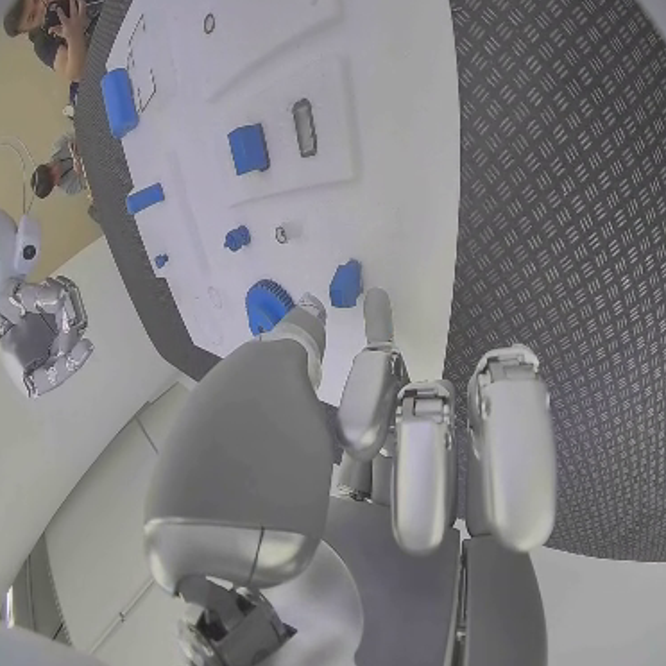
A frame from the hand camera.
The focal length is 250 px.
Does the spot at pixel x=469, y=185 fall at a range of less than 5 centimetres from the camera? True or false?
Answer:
false
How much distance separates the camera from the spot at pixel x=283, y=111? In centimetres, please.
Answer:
Approximately 11.9 centimetres.
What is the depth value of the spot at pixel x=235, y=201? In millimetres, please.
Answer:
Its depth is about 169 millimetres.
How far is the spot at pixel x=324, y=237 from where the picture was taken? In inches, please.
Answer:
About 5.8 inches.
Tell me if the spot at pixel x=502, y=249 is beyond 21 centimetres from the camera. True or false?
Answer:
false
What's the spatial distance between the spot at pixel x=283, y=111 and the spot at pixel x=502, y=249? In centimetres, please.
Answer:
Best guess: 13.2 centimetres.
